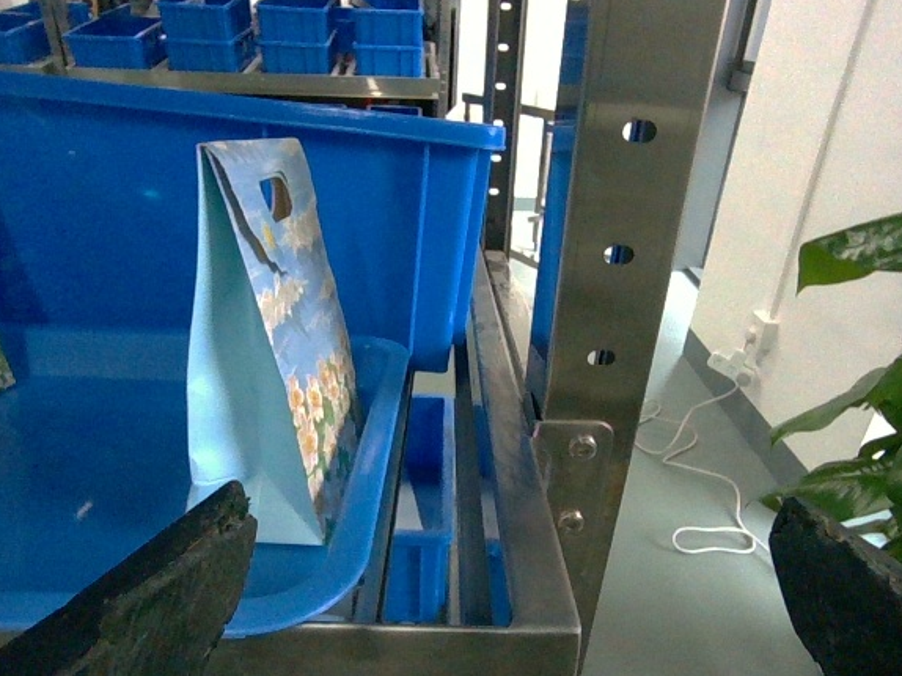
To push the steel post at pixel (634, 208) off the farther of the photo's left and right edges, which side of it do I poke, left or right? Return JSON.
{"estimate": "right"}
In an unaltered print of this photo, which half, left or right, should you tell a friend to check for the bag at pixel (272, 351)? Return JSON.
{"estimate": "left"}
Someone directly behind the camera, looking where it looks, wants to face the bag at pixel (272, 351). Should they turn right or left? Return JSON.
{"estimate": "left"}
